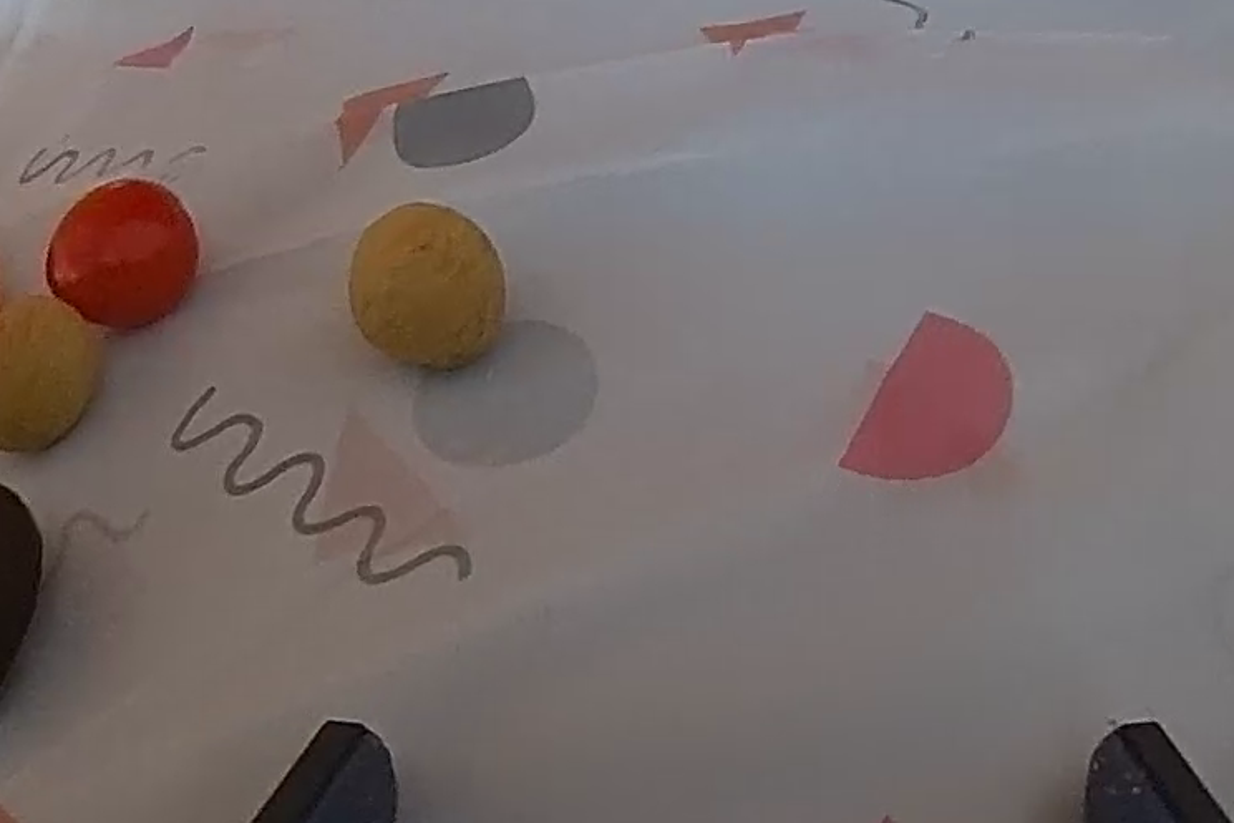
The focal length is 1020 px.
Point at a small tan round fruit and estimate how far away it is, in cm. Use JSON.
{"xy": [423, 282], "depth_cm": 15.1}
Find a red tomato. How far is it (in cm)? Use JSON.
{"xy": [118, 267], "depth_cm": 16.1}
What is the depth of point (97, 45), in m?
0.243
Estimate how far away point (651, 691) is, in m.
0.125
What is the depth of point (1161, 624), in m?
0.127
